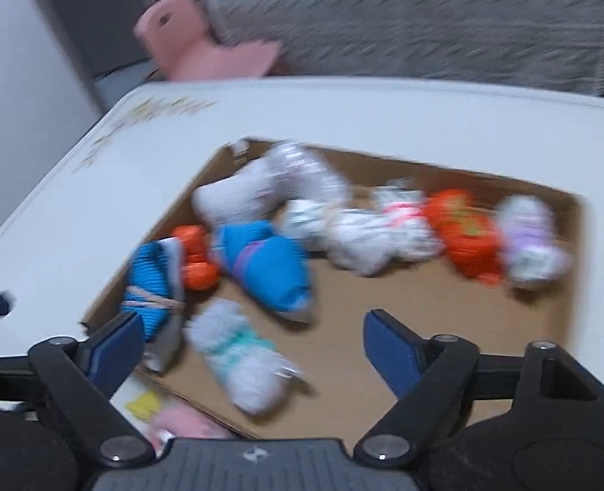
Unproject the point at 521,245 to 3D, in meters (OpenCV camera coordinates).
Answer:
(0.141, 0.002, 0.260)

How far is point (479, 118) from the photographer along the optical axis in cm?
40.5

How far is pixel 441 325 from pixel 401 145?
19.7 cm

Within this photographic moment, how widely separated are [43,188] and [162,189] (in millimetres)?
227

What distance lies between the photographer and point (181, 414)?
0.240 metres

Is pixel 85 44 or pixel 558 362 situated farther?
pixel 85 44

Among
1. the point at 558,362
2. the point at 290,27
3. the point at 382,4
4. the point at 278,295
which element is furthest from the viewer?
the point at 290,27

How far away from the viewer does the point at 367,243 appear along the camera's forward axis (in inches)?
11.72

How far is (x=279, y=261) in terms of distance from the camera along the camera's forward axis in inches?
11.67

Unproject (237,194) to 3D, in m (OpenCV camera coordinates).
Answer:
(-0.050, -0.040, 0.341)

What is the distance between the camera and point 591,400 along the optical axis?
69 mm

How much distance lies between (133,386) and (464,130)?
0.370 m

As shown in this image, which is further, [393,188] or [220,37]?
[220,37]

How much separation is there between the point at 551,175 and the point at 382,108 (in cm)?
19.4

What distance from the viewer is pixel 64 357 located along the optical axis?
82 mm

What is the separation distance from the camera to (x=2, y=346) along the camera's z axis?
369 mm

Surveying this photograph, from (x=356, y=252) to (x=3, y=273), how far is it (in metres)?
0.421

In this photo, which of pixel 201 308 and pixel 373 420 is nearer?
pixel 373 420

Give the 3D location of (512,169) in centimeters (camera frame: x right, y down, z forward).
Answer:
(18.7, -6.3, 35.5)

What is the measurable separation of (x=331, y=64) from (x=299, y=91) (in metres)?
0.731

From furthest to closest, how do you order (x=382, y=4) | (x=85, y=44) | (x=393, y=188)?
(x=85, y=44)
(x=382, y=4)
(x=393, y=188)

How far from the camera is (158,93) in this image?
2.048 ft

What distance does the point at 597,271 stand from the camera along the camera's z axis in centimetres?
27.2
